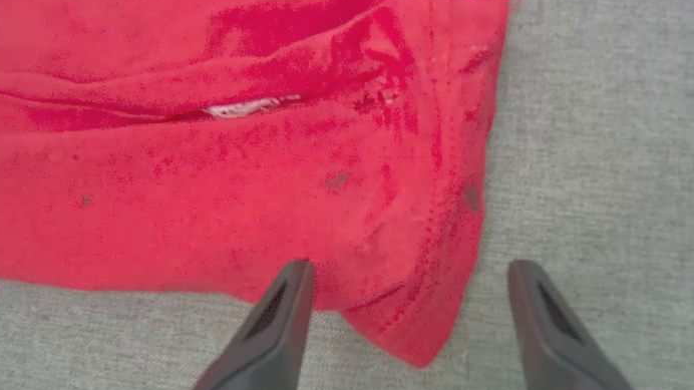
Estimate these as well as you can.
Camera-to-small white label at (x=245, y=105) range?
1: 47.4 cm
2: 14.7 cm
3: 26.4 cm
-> 2: 14.7 cm
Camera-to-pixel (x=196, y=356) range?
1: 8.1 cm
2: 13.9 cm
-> 2: 13.9 cm
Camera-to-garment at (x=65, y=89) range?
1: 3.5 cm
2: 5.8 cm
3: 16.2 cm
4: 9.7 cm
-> 3: 16.2 cm
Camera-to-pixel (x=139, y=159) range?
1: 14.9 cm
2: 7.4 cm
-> 1: 14.9 cm
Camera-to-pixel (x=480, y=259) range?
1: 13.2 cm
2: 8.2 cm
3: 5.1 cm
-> 1: 13.2 cm
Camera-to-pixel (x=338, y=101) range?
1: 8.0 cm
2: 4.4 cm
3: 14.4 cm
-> 3: 14.4 cm
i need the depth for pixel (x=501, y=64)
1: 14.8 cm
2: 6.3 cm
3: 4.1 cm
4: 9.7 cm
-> 1: 14.8 cm
